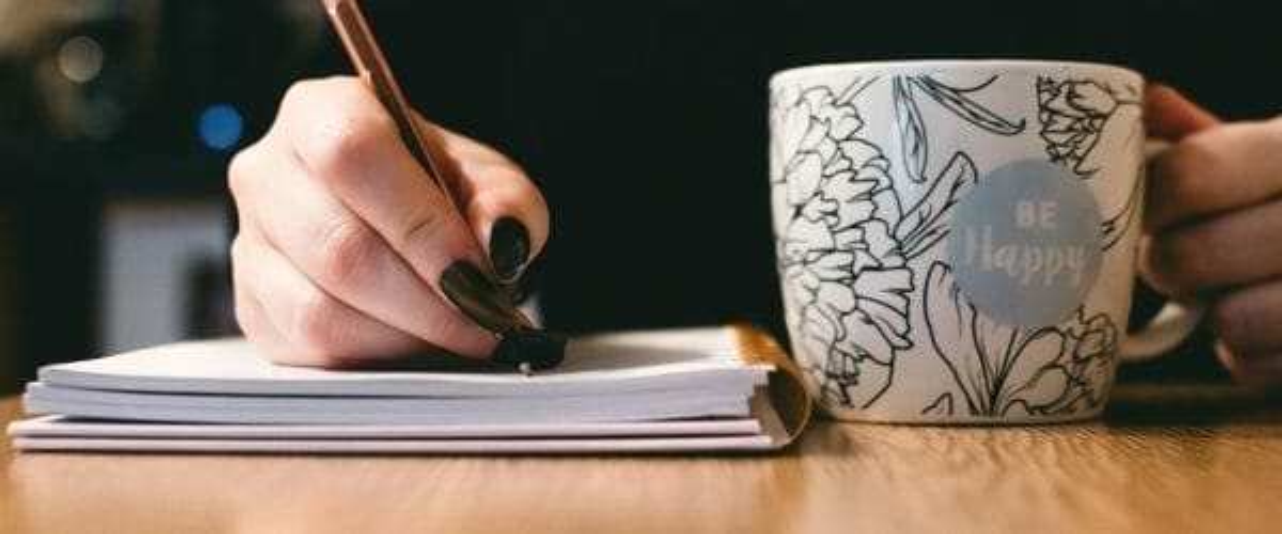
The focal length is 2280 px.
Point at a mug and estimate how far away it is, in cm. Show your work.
Location: (962, 236)
Edge pixels: (770, 137), (1176, 342)
Apparent size = √((1176 - 770)² + (342 - 137)²) = 455 px
Real size ≈ 10.7 cm
Distance from the camera = focal length × real size / apparent size = 2280 × 10.7 / 455 = 53.6 cm
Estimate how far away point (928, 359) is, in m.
0.538
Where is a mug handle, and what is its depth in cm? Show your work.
Location: (1169, 312)
Edge pixels: (1163, 353), (1165, 142)
Apparent size = √((1165 - 1163)² + (353 - 142)²) = 211 px
Real size ≈ 5.6 cm
Distance from the camera = focal length × real size / apparent size = 2280 × 5.6 / 211 = 60.5 cm
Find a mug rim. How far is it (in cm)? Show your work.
Location: (945, 67)
Edge pixels: (770, 80), (1137, 71)
Apparent size = √((1137 - 770)² + (80 - 71)²) = 367 px
Real size ≈ 8.5 cm
Distance from the camera = focal length × real size / apparent size = 2280 × 8.5 / 367 = 52.8 cm
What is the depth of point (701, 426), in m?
0.492
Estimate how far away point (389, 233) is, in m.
0.521
